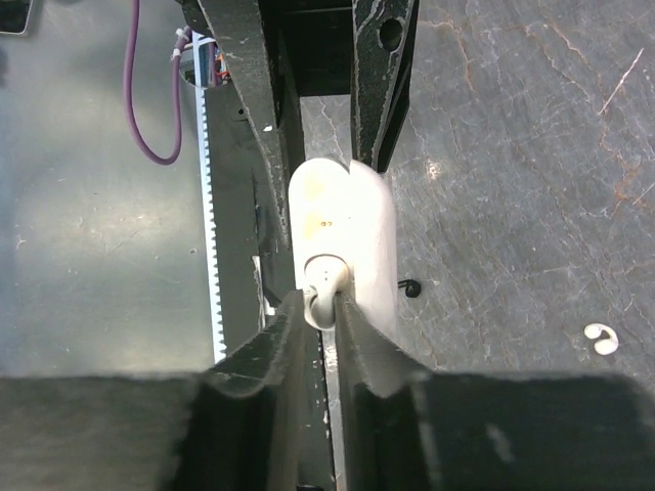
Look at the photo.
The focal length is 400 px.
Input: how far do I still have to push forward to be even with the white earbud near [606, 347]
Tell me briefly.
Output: The approach depth from the fingertips to the white earbud near [606, 347] is about 0.079m.
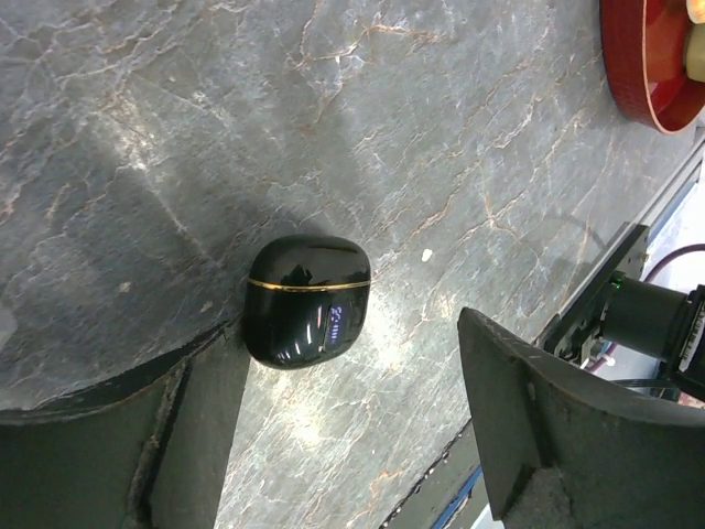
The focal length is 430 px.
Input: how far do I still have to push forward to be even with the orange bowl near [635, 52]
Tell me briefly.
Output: The approach depth from the fingertips to the orange bowl near [635, 52] is about 0.185m.
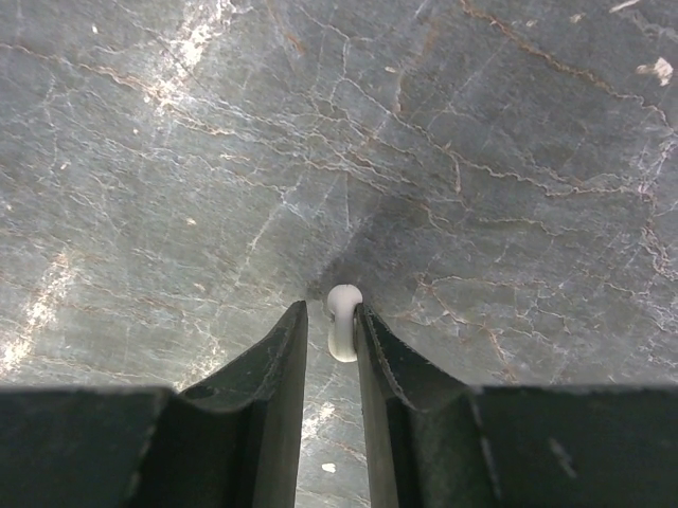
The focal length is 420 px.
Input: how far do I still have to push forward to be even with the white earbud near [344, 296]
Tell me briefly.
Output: The approach depth from the fingertips to the white earbud near [344, 296] is about 0.007m.
